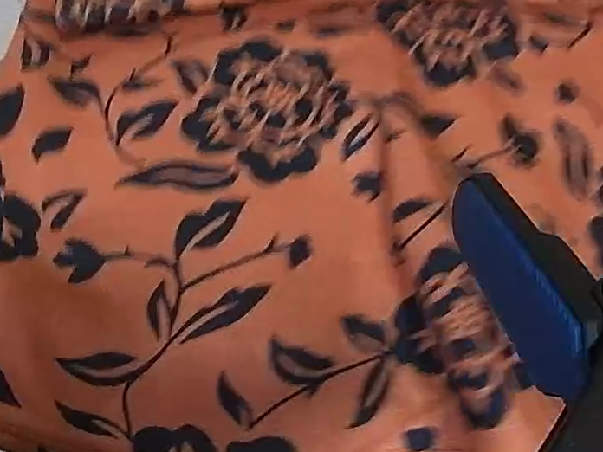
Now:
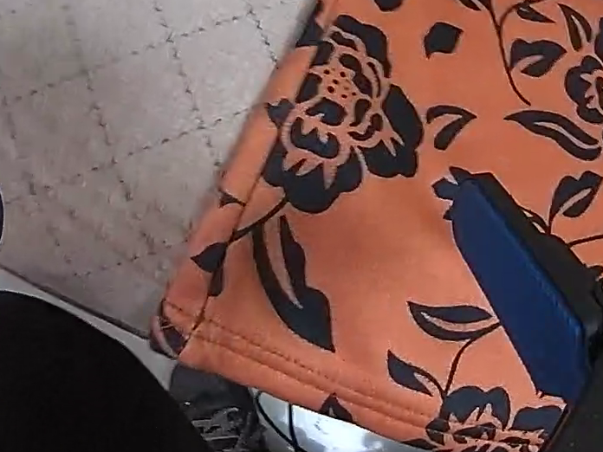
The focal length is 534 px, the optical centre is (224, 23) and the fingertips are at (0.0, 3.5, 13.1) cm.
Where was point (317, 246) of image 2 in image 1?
out of view
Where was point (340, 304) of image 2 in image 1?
[8, 368]
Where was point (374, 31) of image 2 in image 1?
out of view
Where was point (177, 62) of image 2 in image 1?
out of view
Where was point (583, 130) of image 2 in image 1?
[208, 164]
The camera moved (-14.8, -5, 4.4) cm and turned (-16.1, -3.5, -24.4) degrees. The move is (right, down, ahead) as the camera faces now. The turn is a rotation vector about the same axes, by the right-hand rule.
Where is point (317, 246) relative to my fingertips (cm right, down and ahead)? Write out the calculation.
Match in image 1: out of view, so can't triangulate
Depth by eye ≈ 15.7 cm
Right of the camera ≈ 3.0 cm
Down from the camera ≈ 7.1 cm
Offset = (right, down, depth) − fingertips = (3.0, 7.1, 15.7) − (0.0, 3.5, 13.1) = (3.0, 3.6, 2.6) cm
Between the fingers? no
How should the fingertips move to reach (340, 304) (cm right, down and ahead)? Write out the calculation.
Match in image 1: (8, 368)
Lens distortion: too large to triangulate
Depth by eye ≈ 15.0 cm
Right of the camera ≈ 3.7 cm
Down from the camera ≈ 9.0 cm
Offset = (right, down, depth) − fingertips = (3.7, 9.0, 15.0) − (0.0, 3.5, 13.1) = (3.7, 5.5, 1.9) cm
Between the fingers? no
